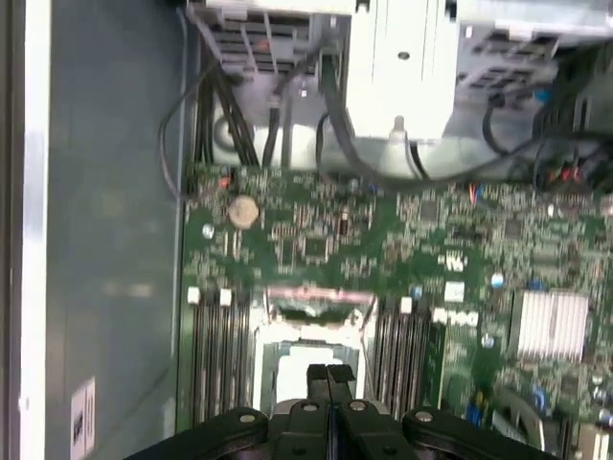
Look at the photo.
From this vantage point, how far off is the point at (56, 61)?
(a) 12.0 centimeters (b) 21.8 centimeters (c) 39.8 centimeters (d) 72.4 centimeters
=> a
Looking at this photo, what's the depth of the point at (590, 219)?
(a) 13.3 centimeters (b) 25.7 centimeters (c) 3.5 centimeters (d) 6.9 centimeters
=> b
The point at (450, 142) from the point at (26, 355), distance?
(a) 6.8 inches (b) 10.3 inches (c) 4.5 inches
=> b
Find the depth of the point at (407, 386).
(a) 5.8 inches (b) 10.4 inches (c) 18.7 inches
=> b
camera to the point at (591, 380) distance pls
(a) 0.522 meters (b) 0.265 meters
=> b
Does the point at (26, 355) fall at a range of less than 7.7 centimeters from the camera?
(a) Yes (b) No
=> b
